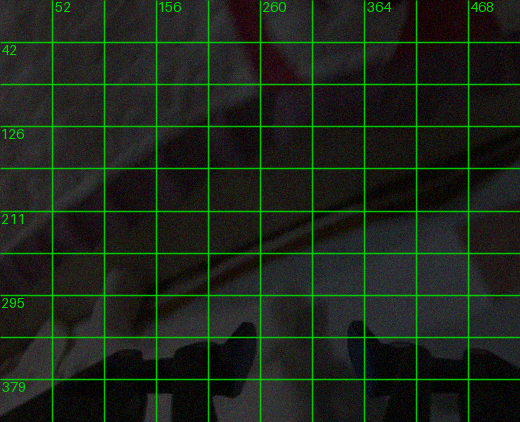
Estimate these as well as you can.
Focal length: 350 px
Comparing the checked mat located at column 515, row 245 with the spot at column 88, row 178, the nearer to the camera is the checked mat located at column 515, row 245.
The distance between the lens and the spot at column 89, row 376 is 7.7 centimeters.
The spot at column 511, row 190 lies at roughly 20.9 centimeters from the camera.
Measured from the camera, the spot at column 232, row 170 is 26.5 centimeters away.
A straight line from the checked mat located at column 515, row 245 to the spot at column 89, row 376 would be 23.1 centimeters long.
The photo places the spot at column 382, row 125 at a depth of 20.1 centimeters.
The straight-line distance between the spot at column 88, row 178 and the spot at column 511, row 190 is 32.5 centimeters.
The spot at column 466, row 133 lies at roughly 23.6 centimeters from the camera.
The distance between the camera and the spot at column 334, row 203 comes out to 28.5 centimeters.
